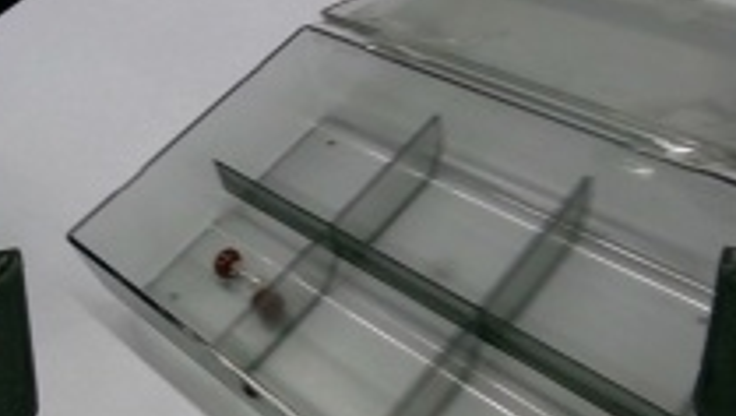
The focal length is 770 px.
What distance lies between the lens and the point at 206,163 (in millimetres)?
277

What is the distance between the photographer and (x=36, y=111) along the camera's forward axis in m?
0.37

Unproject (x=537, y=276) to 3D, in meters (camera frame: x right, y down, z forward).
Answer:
(0.051, 0.021, 0.241)

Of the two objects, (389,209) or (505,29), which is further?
(505,29)

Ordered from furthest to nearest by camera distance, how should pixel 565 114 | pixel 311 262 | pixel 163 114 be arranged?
pixel 163 114 → pixel 311 262 → pixel 565 114

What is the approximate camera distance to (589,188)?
0.25m

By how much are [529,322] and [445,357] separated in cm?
3.2

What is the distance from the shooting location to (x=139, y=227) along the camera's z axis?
26.4 cm

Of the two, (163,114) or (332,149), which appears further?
(163,114)

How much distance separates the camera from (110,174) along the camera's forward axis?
32.6cm

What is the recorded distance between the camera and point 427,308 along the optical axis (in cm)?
24.4

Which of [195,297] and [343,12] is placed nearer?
[195,297]

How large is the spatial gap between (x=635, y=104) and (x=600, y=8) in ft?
0.30

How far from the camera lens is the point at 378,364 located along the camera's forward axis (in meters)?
0.24

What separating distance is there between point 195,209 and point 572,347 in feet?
0.46

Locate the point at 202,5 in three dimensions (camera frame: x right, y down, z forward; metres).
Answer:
(-0.087, -0.106, 0.397)

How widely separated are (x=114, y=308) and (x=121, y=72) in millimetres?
145

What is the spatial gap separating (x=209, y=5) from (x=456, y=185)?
0.620 feet

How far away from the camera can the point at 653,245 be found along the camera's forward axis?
244 millimetres

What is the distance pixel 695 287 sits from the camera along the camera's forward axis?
0.24 metres

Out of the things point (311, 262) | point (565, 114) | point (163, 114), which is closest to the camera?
point (565, 114)

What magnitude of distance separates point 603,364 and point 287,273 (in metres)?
0.11

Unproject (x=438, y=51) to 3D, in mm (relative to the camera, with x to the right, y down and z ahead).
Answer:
(24, -54, 269)
